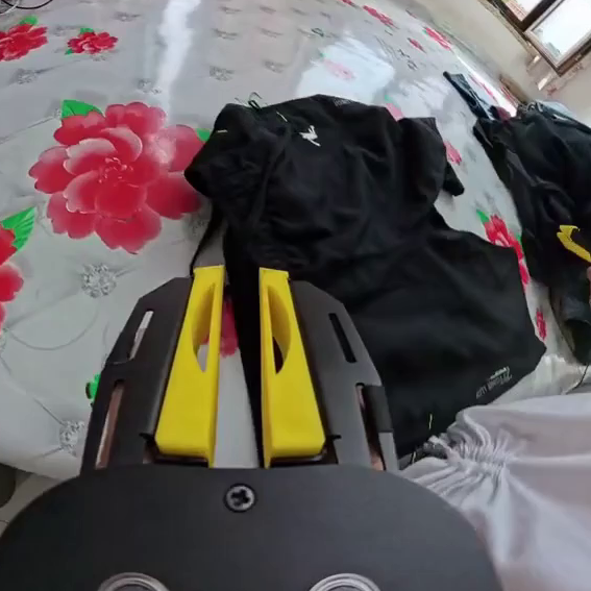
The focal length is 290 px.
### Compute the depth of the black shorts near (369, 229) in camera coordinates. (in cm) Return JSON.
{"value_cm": 46.9}

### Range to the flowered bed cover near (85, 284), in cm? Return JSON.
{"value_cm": 28.3}

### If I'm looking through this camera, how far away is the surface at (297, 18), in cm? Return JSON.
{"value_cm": 68.4}

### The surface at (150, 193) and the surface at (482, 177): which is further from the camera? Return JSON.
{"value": "surface at (482, 177)"}

